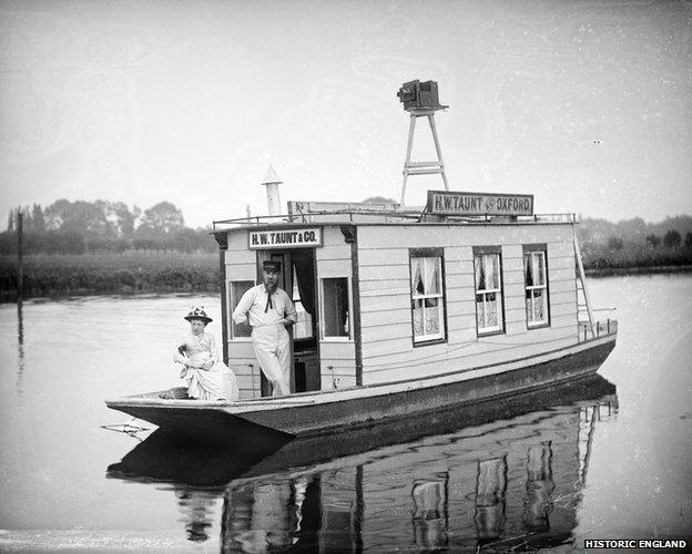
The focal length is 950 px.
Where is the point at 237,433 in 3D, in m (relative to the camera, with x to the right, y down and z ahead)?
(-1.33, 1.93, 11.73)

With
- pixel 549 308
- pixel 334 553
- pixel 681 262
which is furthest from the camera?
pixel 681 262

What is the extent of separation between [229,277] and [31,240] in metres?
37.5

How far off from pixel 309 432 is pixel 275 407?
73cm

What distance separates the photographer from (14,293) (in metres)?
44.5

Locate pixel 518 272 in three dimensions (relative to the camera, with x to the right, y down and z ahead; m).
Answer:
(2.68, -0.08, 14.83)

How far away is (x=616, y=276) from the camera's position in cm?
5059

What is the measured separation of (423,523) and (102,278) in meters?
39.8

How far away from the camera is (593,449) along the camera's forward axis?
11.5 metres

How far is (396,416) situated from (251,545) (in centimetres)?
474

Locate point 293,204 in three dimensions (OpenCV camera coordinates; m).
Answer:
(-0.73, -1.01, 13.29)

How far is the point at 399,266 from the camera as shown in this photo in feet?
41.3

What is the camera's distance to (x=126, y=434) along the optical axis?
43.0ft

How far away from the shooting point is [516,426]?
504 inches

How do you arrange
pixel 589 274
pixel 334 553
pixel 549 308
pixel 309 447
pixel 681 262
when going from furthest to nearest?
pixel 589 274 > pixel 681 262 > pixel 549 308 > pixel 309 447 > pixel 334 553

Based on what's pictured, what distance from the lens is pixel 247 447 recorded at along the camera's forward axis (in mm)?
11609

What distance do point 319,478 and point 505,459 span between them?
2225mm

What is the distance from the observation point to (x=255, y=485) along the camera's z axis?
32.5ft

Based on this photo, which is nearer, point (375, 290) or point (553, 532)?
point (553, 532)

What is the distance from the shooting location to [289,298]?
12.7m

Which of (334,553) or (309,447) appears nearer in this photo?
(334,553)

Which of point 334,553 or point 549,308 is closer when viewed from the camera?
point 334,553

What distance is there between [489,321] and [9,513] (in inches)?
297
